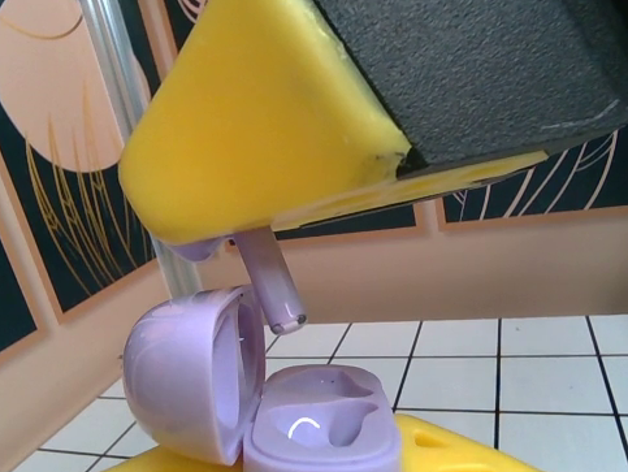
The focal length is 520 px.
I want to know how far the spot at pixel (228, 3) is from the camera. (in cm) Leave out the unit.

6.4

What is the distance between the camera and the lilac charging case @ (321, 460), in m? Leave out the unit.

0.058

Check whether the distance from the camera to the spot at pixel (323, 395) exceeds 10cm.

no

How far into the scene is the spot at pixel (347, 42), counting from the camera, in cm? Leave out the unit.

6.3

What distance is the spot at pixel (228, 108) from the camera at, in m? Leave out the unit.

0.067

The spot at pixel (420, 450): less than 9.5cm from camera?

yes

